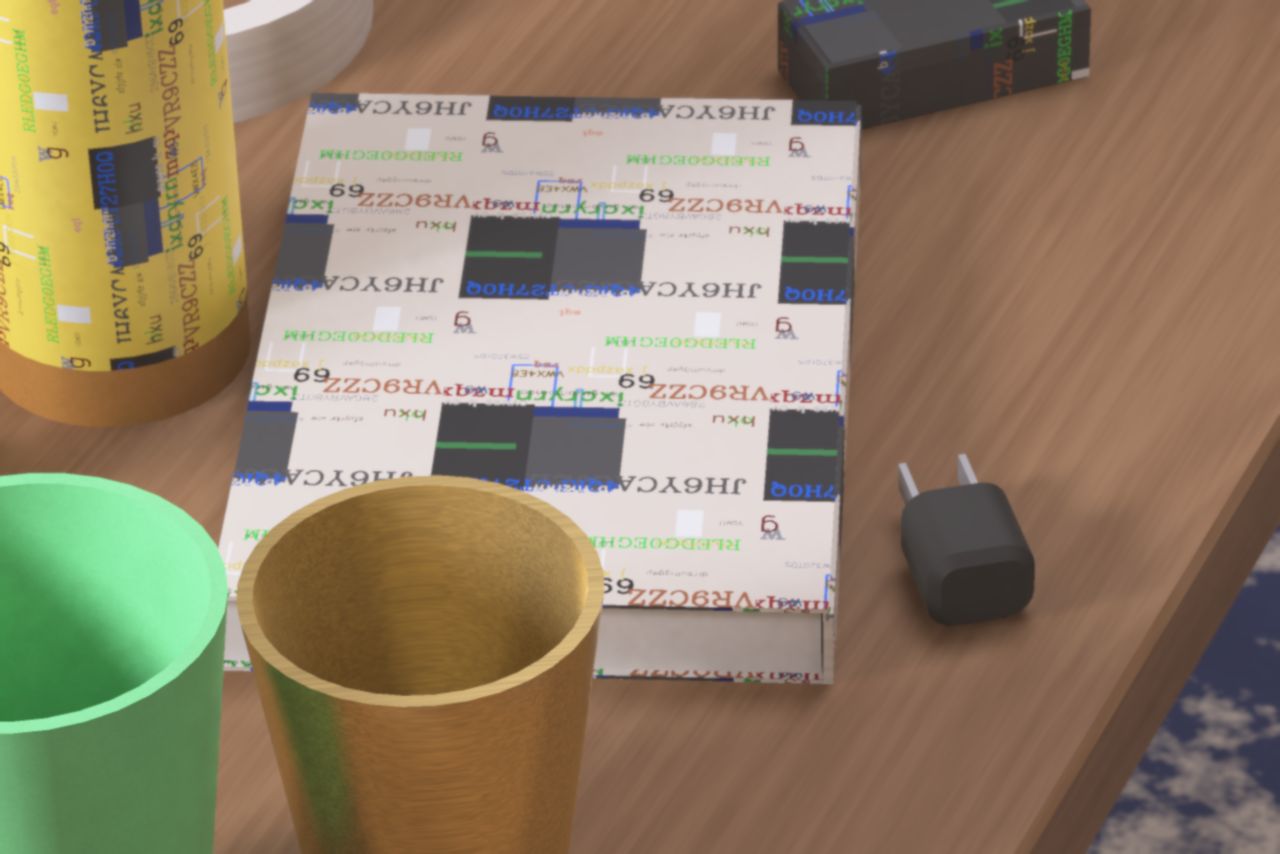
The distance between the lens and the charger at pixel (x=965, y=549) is 105.8 centimetres.
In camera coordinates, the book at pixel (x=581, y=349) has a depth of 111.4 centimetres.
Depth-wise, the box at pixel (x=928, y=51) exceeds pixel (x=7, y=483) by 24.8 centimetres.
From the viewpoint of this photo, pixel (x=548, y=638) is 98.8 centimetres away.
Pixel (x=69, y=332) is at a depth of 111.4 centimetres.
